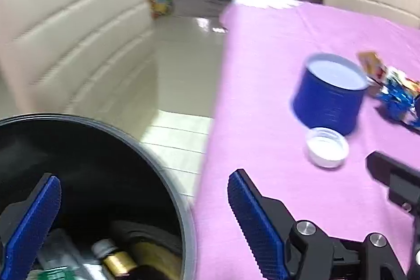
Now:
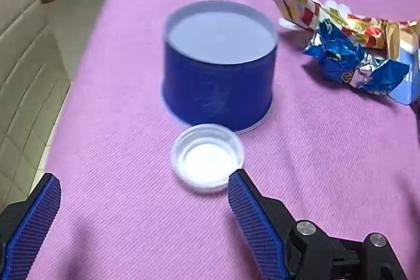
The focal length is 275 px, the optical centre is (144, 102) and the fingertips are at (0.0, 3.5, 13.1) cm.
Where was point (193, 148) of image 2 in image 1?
[318, 139]
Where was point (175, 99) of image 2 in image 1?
[304, 109]
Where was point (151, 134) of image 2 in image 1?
[287, 130]
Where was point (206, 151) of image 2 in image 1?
[326, 142]
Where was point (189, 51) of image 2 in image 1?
[322, 79]
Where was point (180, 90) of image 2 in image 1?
[310, 103]
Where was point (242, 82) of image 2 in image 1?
[347, 103]
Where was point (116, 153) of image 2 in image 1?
[266, 138]
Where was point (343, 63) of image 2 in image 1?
[401, 105]
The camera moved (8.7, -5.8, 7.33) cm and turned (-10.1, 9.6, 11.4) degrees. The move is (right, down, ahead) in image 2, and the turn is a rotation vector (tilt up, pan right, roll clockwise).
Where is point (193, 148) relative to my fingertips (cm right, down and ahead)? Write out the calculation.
In image 1: (318, 139)
Lens distortion: significant, but it mostly cancels in the depth
With the camera's turn undone = (318, 139) rotated by (10.1, -9.6, -11.4) degrees = (259, 62)
Shift in y = 62 - 148 = -86 px
Pixels from centre = 62 - 102 = -40 px
Depth = (focal length * move down - pixels from centre * move ahead) / shift = (275 * (-5.8) - (-40) * 7.33) / (-86) = (-1595 - (-293.2)) / (-86) = -1301.8 / (-86) = 15.1 cm
Right of the camera = (x - centre x) * depth / focal length = (193 - 144) * 15.1 / 275 = 2.7 cm
Down from the camera = (y - centre y) * depth / focal length = (148 - 102) * 15.1 / 275 = 2.5 cm
Offset = (right, down, depth) - fingertips = (2.7, 2.5, 15.1) - (0.0, 3.5, 13.1) = (2.7, -1.0, 2.0) cm
Between the fingers? no
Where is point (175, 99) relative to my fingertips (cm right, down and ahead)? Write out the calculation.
In image 1: (304, 109)
Lens distortion: too large to triangulate
Estimated depth: about 17.2 cm
Right of the camera = (x - centre x) * depth / focal length = (175 - 144) * 17.2 / 275 = 1.9 cm
Down from the camera = (y - centre y) * depth / focal length = (99 - 102) * 17.2 / 275 = -0.2 cm
Offset = (right, down, depth) - fingertips = (1.9, -0.2, 17.2) - (0.0, 3.5, 13.1) = (1.9, -3.7, 4.1) cm
Between the fingers? no
